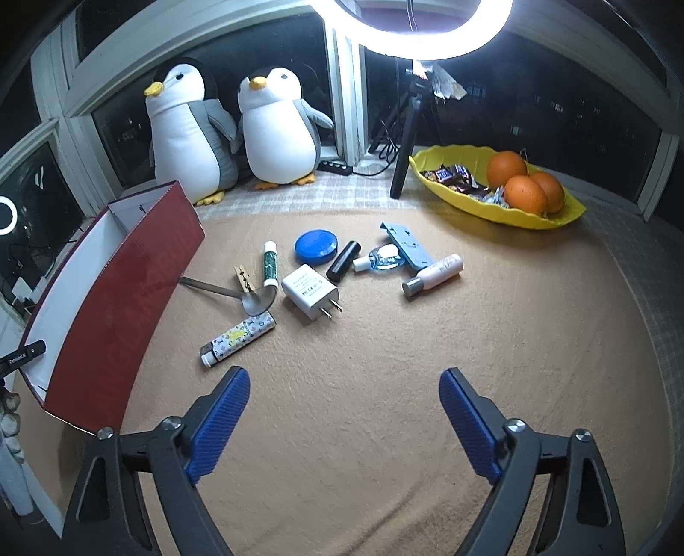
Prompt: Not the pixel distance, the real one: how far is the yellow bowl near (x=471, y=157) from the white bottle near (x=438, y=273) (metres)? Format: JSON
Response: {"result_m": 0.291}

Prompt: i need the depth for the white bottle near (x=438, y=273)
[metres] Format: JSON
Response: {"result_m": 0.252}

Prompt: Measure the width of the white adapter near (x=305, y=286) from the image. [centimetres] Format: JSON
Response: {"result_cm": 5.2}

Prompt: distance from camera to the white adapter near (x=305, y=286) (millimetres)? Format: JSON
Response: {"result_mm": 247}

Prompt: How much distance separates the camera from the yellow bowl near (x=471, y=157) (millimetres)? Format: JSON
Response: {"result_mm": 382}

